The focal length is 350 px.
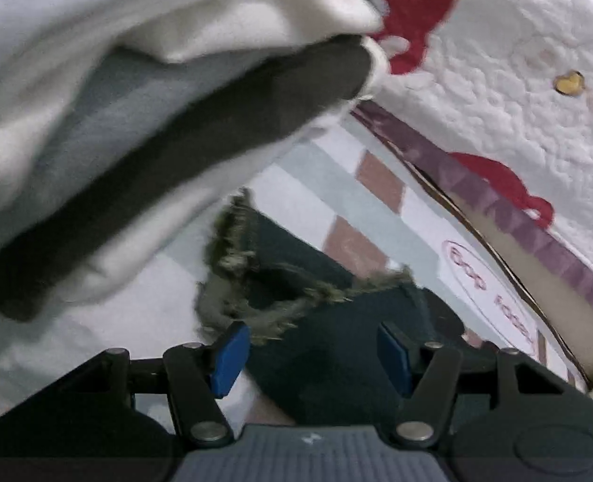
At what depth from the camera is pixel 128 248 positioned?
0.501ft

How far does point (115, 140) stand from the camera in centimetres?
8.8

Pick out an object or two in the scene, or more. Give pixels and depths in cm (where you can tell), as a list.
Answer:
- frayed hem (258, 286)
- checked sheet (305, 173): 31.1 cm

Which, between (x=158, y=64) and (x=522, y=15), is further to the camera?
(x=522, y=15)

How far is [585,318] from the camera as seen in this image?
0.486 meters

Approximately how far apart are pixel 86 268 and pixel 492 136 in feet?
1.438

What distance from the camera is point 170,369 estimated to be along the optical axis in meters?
0.085

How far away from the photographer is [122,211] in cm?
12.8

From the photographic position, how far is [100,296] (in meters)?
0.159

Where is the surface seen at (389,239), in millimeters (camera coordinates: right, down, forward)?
(91, -2, 338)

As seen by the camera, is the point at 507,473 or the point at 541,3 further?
the point at 541,3

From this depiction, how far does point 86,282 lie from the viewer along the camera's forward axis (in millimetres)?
141

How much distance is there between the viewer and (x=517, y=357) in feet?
0.270

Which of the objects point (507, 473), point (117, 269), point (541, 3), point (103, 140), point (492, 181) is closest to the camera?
point (507, 473)

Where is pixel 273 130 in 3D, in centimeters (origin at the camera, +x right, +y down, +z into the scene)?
(-1.4, -6.7, 20.4)

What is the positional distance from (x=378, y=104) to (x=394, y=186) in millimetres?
111

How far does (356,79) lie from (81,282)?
267mm

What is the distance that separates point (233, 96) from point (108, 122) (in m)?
0.089
